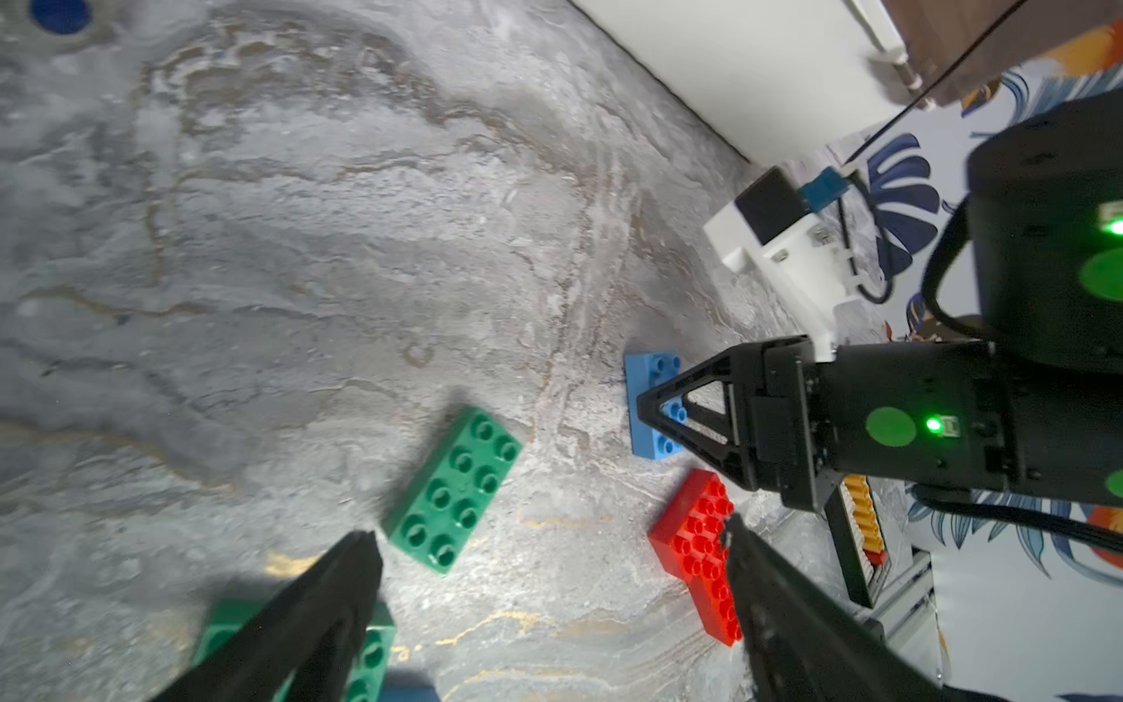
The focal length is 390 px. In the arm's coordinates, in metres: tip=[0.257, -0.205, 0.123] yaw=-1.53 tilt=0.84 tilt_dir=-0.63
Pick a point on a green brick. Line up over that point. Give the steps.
Green brick: pixel (455, 489)
Where the gripper would land: (429, 484)
Error right in the image ≈ 0.012 m
Error up in the image ≈ -0.003 m
Image right, in the arm's axes = (cos(yaw), sin(yaw)) = (cos(-1.53), sin(-1.53)) = (0.041, -0.999)
Image up, in the arm's axes = (-sin(yaw), cos(yaw)) = (0.999, 0.041)
Move = error right × image right + error up × image up = 0.012 × (0.041, -0.999) + (-0.003) × (0.999, 0.041) = (-0.003, -0.012) m
New position = tip + move = (0.257, -0.205) + (-0.003, -0.012) = (0.254, -0.217) m
Distance to move = √((-0.003)² + (-0.012)²) = 0.012 m
Lined up before moving (within 0.02 m)? 0.012 < 0.02, so yes
